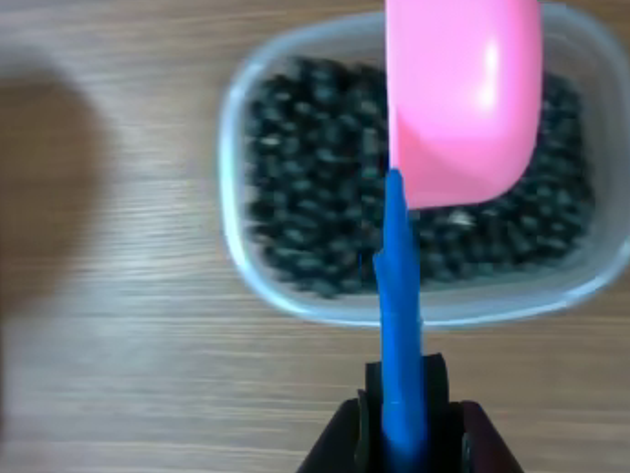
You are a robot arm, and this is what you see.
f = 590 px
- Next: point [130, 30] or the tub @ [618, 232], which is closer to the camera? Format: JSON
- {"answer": "tub @ [618, 232]"}
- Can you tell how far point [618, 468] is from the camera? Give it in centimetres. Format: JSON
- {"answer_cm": 26.1}
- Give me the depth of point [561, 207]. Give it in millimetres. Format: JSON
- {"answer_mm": 238}
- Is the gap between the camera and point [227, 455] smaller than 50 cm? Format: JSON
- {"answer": true}
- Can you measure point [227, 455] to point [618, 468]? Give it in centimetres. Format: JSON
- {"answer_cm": 19.1}
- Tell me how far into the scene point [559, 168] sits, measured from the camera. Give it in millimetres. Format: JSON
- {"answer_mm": 240}
